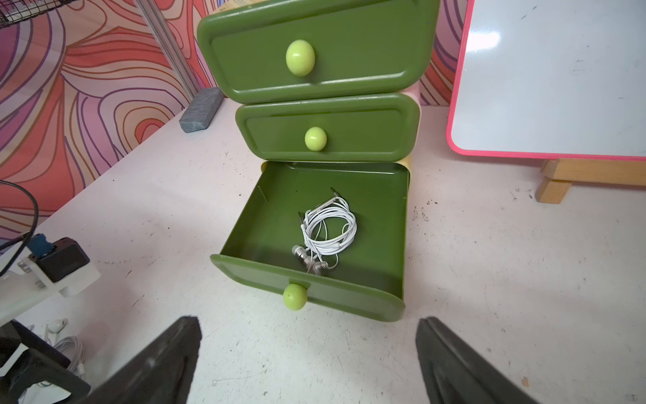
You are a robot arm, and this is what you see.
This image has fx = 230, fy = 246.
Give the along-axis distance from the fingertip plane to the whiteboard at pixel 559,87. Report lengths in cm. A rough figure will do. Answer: About 19 centimeters.
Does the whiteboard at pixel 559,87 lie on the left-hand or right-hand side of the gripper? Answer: Right.
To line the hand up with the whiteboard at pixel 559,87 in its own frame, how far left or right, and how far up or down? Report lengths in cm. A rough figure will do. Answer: 24 centimeters right; 8 centimeters up.
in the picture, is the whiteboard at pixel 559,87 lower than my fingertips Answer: No.
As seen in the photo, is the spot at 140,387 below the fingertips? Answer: Yes.
